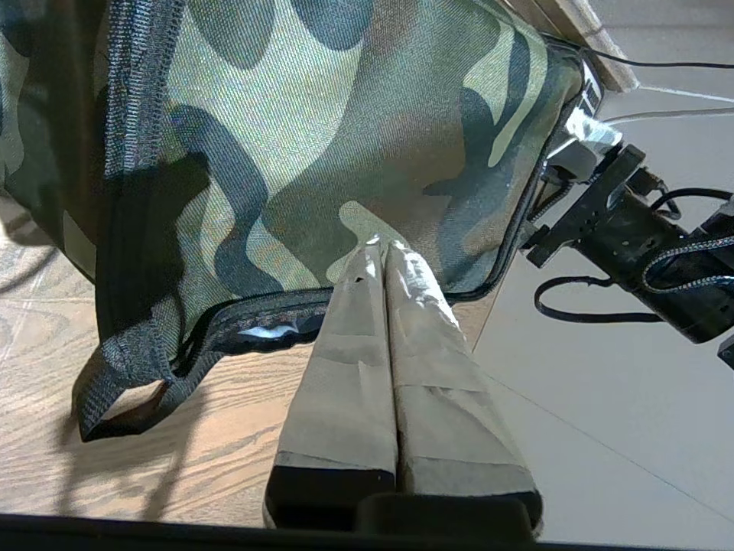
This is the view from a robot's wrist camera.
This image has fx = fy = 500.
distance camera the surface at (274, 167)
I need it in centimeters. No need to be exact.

21 cm

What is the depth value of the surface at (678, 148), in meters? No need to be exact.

0.73 m

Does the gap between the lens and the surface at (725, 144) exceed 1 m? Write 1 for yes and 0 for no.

0

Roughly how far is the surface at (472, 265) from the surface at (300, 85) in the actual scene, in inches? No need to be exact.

9 in

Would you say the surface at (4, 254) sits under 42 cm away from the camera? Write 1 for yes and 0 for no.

1

